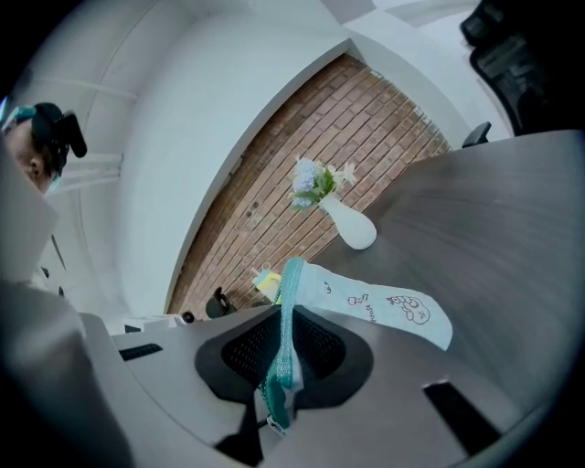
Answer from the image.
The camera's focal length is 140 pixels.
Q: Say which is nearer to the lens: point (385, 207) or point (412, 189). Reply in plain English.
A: Of the two, point (385, 207) and point (412, 189), the one nearest the camera is point (412, 189).
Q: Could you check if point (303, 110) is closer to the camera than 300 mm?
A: nope
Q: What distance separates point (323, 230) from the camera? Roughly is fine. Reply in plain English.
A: The camera is separated from point (323, 230) by 707 mm.
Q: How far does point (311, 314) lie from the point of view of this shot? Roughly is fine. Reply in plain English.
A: The estimated depth of point (311, 314) from the camera is 89 mm.
